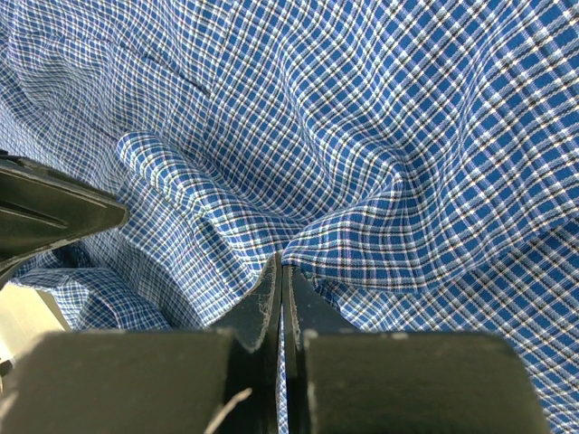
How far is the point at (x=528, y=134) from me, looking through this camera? 0.121 meters.
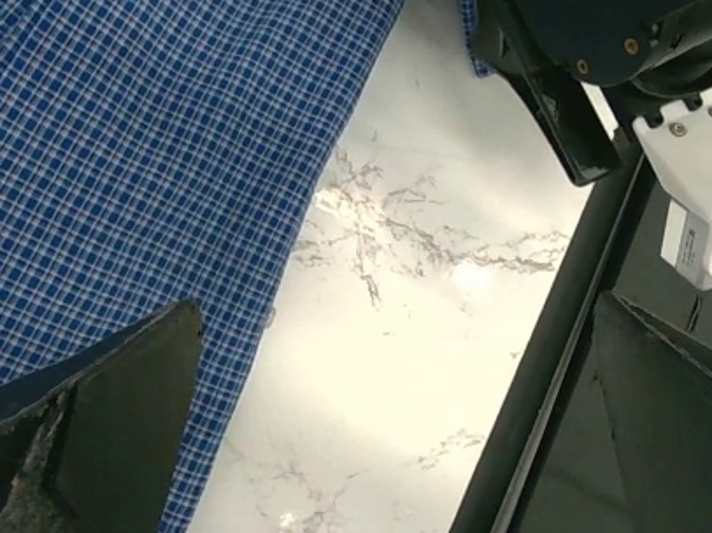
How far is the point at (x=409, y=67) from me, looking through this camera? 0.355 meters.
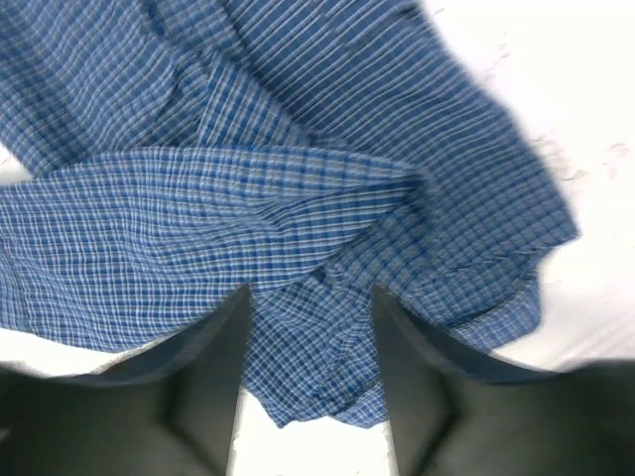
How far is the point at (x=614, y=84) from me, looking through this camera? 0.241 meters.
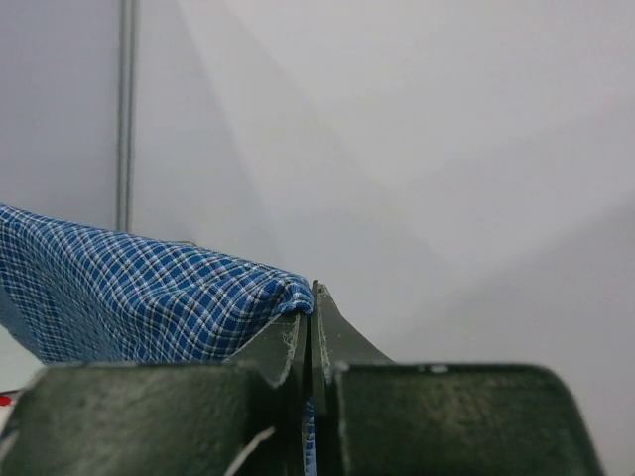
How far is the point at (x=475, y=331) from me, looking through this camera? 0.677 meters.
